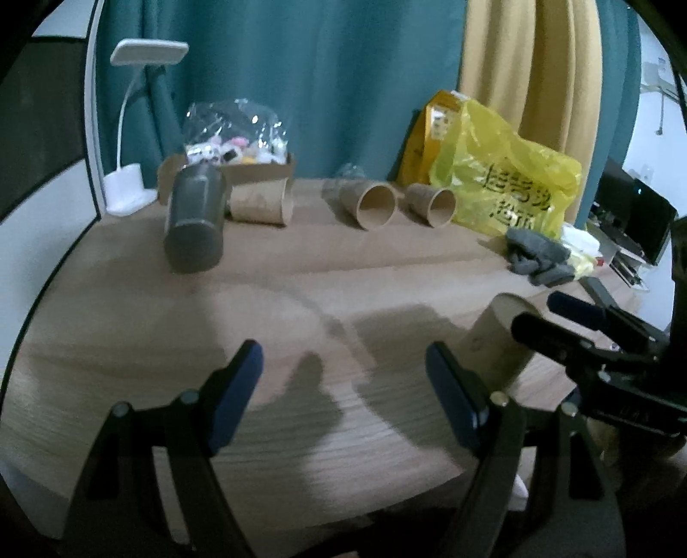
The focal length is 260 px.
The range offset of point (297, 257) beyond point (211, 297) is 0.08 meters.
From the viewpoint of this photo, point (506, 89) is 0.50 meters away.
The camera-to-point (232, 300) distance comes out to 0.25 meters.
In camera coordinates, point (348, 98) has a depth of 0.49 meters.
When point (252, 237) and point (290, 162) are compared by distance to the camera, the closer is point (252, 237).
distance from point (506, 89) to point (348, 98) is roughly 0.48 meters
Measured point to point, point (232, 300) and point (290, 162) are 0.34 meters apart.
